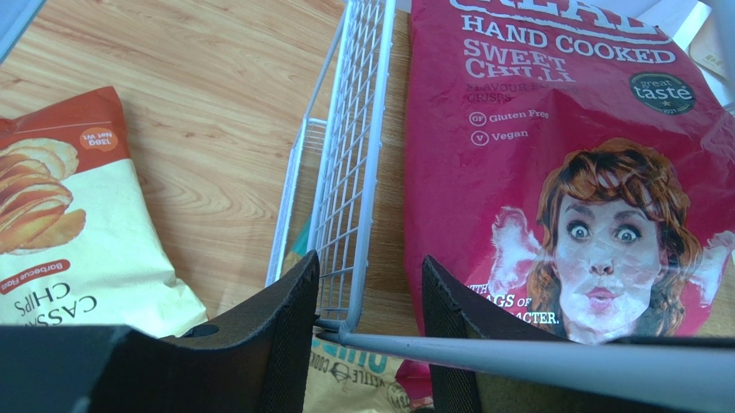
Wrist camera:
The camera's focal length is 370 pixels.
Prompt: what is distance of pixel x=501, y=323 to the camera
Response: 79mm.

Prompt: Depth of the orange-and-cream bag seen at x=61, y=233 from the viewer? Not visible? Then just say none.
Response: 278mm.

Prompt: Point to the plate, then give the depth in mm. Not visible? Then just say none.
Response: none

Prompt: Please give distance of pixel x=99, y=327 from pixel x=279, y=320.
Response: 51mm.

